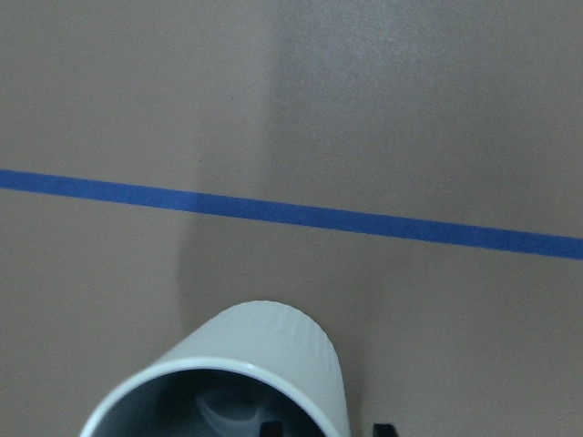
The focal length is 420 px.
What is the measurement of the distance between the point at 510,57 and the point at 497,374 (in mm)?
153

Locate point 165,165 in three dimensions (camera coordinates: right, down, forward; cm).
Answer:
(-6.5, -2.7, 21.6)

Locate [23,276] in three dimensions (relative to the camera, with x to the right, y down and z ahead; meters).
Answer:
(-0.144, 0.032, 0.224)

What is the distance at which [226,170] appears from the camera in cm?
21.4

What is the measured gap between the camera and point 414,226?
206mm

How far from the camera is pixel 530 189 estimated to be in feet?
0.66

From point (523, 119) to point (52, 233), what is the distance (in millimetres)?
244

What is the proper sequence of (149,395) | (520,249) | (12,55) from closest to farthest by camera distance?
(149,395) → (520,249) → (12,55)

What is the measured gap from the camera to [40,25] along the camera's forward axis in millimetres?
221

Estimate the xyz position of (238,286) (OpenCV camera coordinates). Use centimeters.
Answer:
(-2.8, 3.5, 21.4)

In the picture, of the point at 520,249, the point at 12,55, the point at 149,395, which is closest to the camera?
the point at 149,395

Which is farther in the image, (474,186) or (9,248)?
(9,248)

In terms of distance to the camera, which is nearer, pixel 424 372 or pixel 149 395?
pixel 149 395

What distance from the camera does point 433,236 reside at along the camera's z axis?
8.08 inches

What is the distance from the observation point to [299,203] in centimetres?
21.1

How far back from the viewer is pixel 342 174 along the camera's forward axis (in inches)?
8.22

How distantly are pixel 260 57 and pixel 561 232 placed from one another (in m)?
0.17

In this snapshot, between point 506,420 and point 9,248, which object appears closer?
point 506,420

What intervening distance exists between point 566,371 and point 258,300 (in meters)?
0.15

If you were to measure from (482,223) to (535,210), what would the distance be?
0.083 ft

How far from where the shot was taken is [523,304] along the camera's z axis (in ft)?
0.66

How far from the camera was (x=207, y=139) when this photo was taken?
0.21 meters

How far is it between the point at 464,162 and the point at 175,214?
0.479ft
